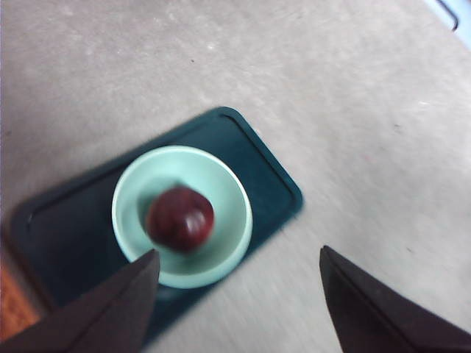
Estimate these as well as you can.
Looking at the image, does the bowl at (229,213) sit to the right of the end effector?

no

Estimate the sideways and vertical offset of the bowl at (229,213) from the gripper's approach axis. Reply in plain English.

Move 1.2 cm to the left and 7.7 cm down.

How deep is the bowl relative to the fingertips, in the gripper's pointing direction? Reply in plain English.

18.9 cm along the approach axis.

